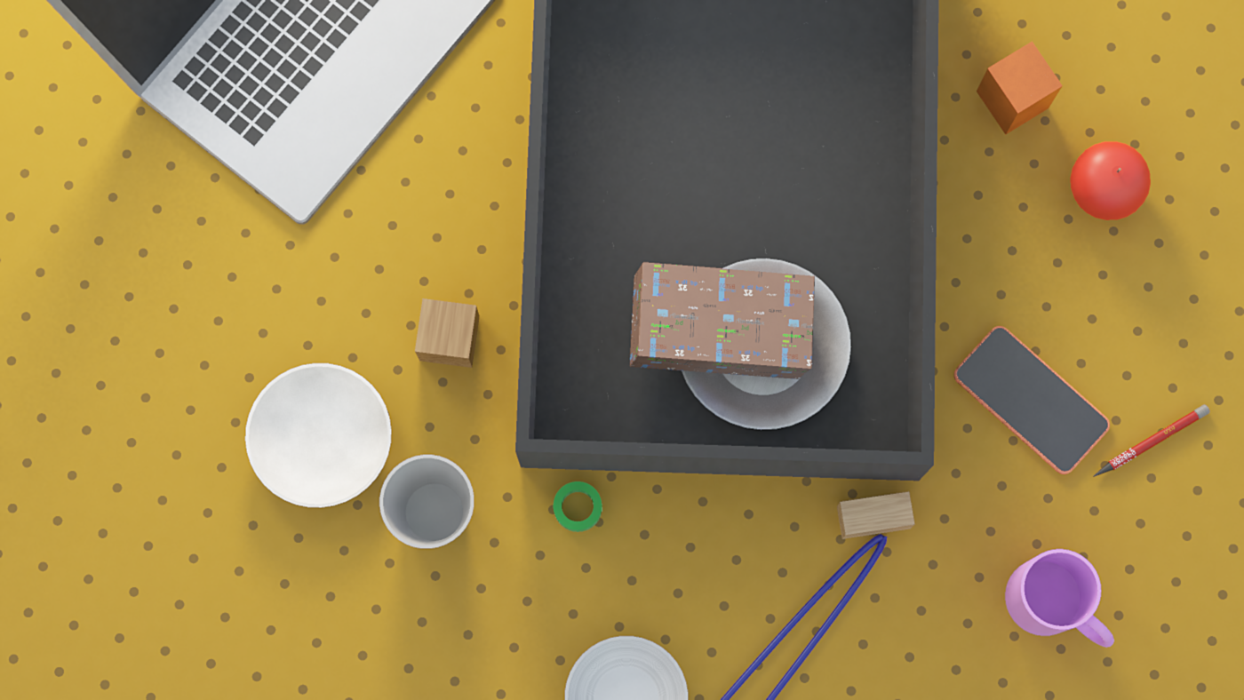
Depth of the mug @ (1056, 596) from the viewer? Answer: 7.8 feet.
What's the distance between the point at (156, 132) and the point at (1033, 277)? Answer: 3.0 feet.
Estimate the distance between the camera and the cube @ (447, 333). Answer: 7.8 feet.
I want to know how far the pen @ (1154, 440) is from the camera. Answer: 7.9 feet.
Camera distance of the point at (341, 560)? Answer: 7.9 feet.
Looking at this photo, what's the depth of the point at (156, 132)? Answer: 8.1 feet.
